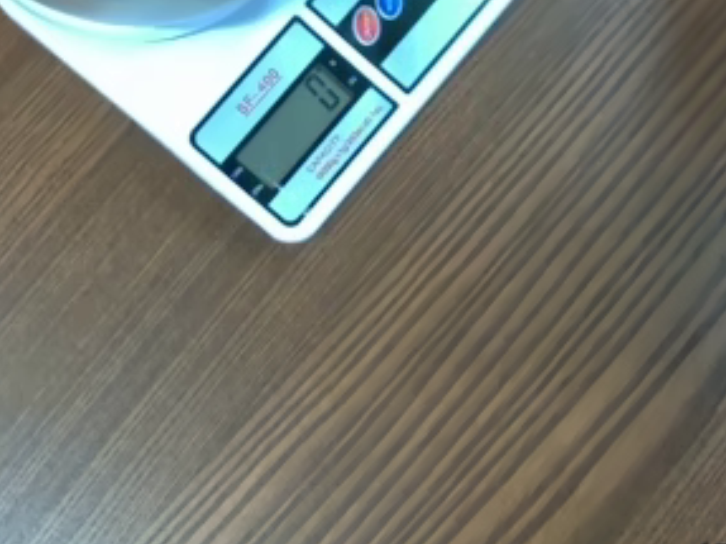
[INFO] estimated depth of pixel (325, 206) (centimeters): 32.9
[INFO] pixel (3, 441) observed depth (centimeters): 32.6
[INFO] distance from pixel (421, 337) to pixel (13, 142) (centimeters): 18.8
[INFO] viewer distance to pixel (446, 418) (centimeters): 33.8
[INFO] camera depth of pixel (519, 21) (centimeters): 36.0
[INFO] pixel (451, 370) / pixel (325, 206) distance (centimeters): 8.5
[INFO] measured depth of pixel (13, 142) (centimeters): 34.0
